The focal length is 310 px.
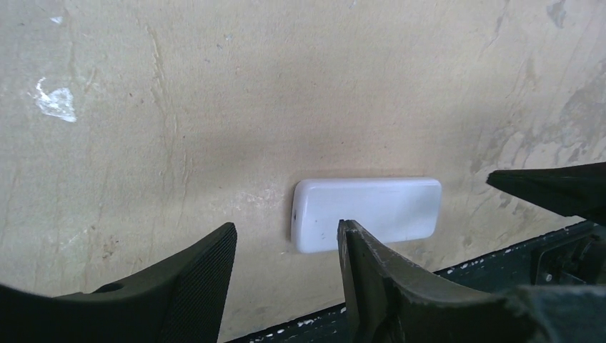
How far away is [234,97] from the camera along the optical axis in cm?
19.5

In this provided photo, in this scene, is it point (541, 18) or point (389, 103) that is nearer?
point (389, 103)

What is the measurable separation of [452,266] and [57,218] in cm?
33.6

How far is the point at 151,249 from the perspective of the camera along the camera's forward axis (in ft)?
0.638

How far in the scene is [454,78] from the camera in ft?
0.864

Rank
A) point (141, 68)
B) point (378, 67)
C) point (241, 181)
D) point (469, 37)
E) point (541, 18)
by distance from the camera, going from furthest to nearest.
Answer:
point (541, 18), point (469, 37), point (378, 67), point (241, 181), point (141, 68)

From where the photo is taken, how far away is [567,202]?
0.190m

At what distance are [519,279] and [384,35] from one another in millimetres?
341

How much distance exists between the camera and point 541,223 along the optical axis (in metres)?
0.369

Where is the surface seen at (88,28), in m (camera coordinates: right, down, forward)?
(-0.114, -0.076, 0.158)

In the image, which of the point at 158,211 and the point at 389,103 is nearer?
the point at 158,211

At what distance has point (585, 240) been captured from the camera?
15.46 inches

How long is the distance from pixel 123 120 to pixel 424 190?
0.724 feet

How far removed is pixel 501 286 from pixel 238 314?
31.0cm

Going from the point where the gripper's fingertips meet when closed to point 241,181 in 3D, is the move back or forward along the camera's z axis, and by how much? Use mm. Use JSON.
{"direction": "forward", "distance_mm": 60}

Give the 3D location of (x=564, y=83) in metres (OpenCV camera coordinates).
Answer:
(0.277, -0.097, 0.328)

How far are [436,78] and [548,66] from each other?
0.152 meters

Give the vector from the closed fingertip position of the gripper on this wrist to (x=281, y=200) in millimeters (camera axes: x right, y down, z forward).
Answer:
(-11, -5, 75)

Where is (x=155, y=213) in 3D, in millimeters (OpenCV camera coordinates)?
(-95, 24, 190)

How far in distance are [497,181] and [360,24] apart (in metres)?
0.149

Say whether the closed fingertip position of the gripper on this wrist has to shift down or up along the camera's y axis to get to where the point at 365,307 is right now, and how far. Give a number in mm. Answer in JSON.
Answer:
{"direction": "down", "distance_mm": 21}

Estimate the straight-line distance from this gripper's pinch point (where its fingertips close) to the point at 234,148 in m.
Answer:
0.078

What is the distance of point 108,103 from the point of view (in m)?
0.168

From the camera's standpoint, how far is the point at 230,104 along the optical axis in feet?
0.638

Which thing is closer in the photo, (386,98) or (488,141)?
(386,98)

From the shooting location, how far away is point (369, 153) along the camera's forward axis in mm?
245

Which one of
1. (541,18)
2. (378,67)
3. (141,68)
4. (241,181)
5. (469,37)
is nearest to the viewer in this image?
(141,68)
